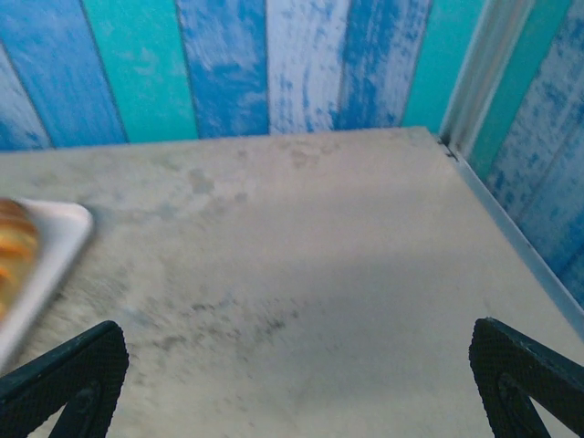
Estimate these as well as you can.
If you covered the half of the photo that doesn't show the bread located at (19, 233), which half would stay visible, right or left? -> left
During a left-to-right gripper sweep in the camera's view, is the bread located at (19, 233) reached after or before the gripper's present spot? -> before
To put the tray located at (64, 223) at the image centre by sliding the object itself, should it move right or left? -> right
